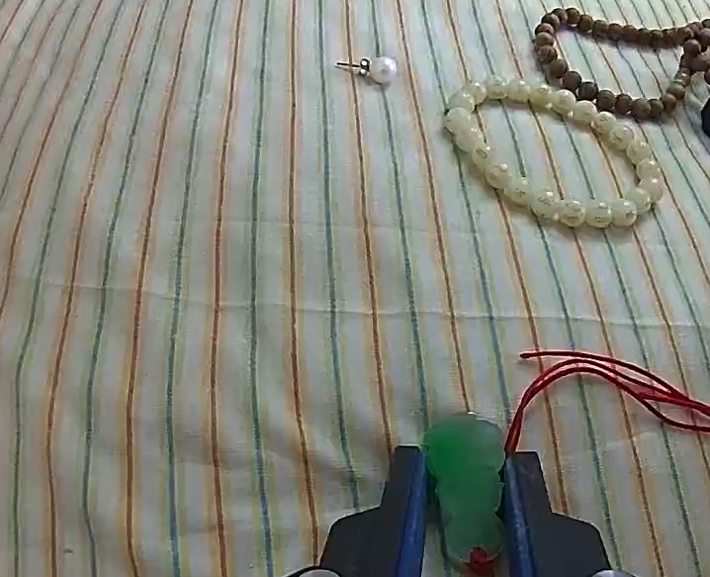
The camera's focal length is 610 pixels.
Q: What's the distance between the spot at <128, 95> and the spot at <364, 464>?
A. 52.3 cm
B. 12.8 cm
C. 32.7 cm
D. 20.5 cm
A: B.
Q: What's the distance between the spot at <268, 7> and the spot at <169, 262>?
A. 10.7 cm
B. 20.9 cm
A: A.
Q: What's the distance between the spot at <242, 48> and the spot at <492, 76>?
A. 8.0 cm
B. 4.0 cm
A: A.
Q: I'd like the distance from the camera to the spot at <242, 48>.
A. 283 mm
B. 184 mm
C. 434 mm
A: B.
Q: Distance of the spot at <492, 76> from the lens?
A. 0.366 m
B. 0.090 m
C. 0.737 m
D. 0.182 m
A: D.
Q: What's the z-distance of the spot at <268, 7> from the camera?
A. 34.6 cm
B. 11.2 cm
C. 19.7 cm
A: C.
